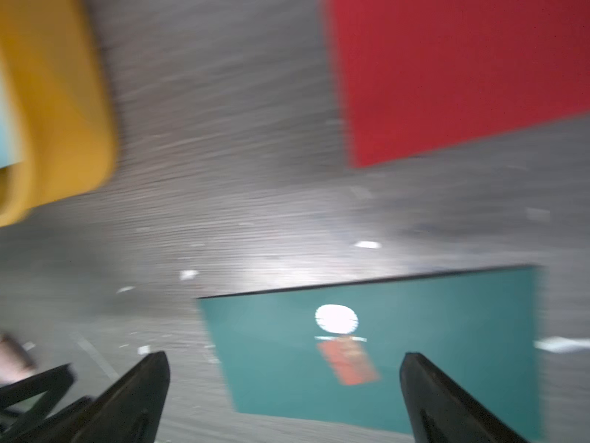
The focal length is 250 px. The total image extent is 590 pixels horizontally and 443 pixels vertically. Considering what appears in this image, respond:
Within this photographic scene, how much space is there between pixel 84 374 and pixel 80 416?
12.44 inches

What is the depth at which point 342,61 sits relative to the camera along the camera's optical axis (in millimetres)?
125

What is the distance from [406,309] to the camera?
0.499 ft

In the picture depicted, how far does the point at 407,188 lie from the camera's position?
0.133 metres

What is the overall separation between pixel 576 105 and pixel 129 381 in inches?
7.66

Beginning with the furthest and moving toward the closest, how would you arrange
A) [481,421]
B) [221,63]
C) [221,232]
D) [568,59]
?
1. [221,232]
2. [221,63]
3. [568,59]
4. [481,421]

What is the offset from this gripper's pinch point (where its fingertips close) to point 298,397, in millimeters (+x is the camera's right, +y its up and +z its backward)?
(3, -81, -104)

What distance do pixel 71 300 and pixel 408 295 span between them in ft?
1.042

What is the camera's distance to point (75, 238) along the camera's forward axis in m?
0.223

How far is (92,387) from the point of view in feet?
0.951

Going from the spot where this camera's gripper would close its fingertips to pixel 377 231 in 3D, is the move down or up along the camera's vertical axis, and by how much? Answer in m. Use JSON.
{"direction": "up", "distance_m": 0.046}

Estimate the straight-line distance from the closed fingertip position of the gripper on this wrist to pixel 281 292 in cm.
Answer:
8.1

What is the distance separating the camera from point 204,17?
0.138 meters

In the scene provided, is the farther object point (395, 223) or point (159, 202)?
point (159, 202)

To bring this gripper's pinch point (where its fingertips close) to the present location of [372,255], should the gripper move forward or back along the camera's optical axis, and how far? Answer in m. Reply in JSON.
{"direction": "forward", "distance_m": 0.053}

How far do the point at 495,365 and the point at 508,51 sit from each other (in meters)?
0.153

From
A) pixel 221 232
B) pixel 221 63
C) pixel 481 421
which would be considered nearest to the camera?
pixel 481 421

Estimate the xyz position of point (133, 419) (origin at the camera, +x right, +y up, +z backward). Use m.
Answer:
(-0.049, -0.056, -0.074)

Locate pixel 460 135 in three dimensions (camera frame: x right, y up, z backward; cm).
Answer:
(7.9, 3.8, -11.9)

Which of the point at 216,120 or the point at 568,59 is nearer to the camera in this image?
the point at 568,59

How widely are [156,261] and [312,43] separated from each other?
18.4 cm

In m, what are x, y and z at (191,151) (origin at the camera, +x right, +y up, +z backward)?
(-0.069, 0.043, -0.164)

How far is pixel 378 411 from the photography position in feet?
0.589

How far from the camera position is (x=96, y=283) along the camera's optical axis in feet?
0.761

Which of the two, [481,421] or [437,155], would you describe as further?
[437,155]

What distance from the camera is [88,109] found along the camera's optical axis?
5.92 inches

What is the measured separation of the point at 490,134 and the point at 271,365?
19.9 centimetres
